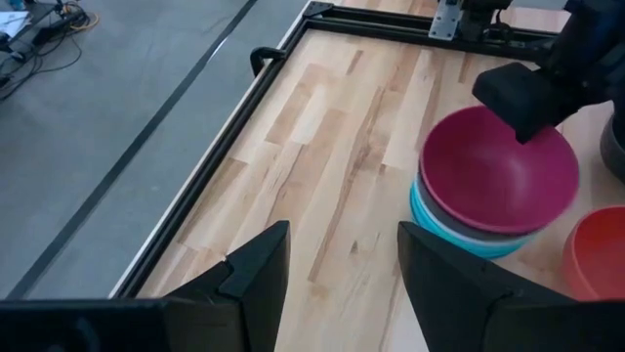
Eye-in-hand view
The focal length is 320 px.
Determine whether the blue bowl at pixel (493, 250) is down or up from the red bowl at pixel (502, 182) in the image. Answer: down
Right or left — which way should the gripper go to line up with the red bowl at pixel (502, 182)? Answer: right
which way sideways does the blue bowl at pixel (493, 250) need to go in the picture to line up with the gripper? Answer: left
If we drive the gripper forward 8cm, do the fingertips stop short of the point where they'd be even with the blue bowl at pixel (493, 250)? True or false? Answer: True.
